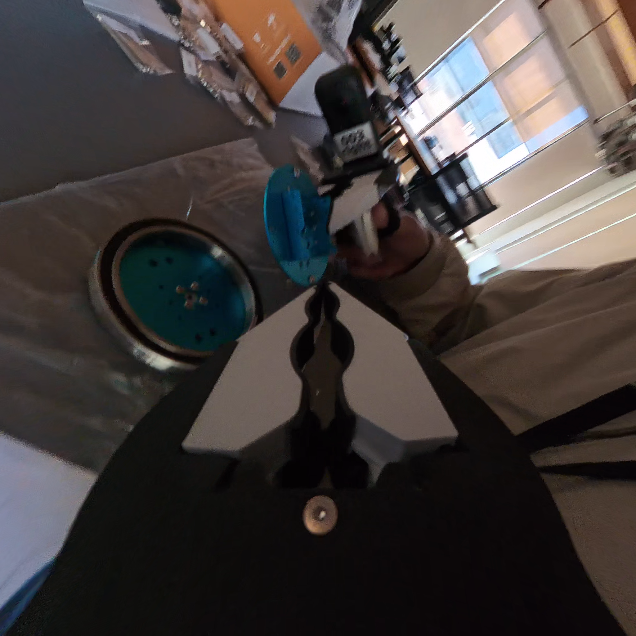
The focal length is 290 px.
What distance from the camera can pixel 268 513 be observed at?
0.051m

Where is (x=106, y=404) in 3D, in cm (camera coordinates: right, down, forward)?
(-9.0, 3.7, 12.8)

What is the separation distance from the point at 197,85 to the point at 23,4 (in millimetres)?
123

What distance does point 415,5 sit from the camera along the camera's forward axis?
15.543 ft

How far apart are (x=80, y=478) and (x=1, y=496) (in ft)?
0.065

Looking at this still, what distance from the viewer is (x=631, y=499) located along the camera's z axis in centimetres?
18.3

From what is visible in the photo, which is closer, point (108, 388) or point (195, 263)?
point (108, 388)

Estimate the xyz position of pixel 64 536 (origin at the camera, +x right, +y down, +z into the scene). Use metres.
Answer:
(-0.088, 0.076, 0.105)

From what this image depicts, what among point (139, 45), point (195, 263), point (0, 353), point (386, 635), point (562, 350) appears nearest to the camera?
point (386, 635)

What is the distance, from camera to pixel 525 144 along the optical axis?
15.773ft

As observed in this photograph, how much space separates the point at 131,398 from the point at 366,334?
113 mm

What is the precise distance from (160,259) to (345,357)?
12.9 centimetres

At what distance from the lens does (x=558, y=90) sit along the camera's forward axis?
4.391 meters

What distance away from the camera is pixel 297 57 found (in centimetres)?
35.7

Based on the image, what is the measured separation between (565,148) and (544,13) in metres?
1.947

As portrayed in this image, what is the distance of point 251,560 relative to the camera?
1.79 inches

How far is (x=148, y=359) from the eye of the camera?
0.458 ft

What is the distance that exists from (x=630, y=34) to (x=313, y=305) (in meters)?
6.187

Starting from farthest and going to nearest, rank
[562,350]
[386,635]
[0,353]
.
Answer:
1. [562,350]
2. [0,353]
3. [386,635]

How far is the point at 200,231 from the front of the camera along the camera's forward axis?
187 millimetres

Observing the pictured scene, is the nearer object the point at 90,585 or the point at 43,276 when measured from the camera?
the point at 90,585

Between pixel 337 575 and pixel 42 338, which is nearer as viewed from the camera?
pixel 337 575

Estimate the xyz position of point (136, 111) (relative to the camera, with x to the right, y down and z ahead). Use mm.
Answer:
(-128, -147, 207)
